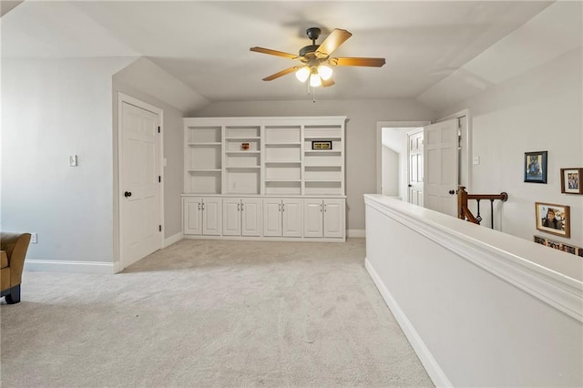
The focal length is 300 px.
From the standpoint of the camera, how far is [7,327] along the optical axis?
222cm

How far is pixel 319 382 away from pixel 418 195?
5.59m

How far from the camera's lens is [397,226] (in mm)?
2322

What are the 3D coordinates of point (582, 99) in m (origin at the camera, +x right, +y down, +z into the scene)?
(2.48, -0.80, 2.58)

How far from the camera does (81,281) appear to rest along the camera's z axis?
3.18 meters

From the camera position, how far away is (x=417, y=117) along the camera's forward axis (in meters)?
5.39

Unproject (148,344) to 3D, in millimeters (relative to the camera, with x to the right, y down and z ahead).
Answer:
(-939, 993, 2000)

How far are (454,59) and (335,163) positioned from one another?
2.36 m

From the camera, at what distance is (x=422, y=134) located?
20.3ft

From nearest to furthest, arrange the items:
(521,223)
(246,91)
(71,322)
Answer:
(71,322)
(521,223)
(246,91)

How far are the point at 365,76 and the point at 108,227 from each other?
3.75 m

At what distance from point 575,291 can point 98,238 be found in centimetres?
399

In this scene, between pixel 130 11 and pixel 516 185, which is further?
pixel 516 185

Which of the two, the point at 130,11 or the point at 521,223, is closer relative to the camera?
the point at 130,11

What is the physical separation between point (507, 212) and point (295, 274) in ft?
8.50

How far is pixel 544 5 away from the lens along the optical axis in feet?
7.80

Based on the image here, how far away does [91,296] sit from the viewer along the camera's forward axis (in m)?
2.80

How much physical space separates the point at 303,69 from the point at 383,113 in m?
2.95

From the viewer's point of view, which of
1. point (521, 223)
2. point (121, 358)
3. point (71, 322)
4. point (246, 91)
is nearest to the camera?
point (121, 358)

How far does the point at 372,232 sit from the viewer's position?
3.24 m

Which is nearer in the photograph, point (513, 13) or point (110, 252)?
point (513, 13)

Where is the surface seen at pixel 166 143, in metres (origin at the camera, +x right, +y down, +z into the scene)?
(-1.96, -0.79, 4.76)

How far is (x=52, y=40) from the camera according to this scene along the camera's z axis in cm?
302
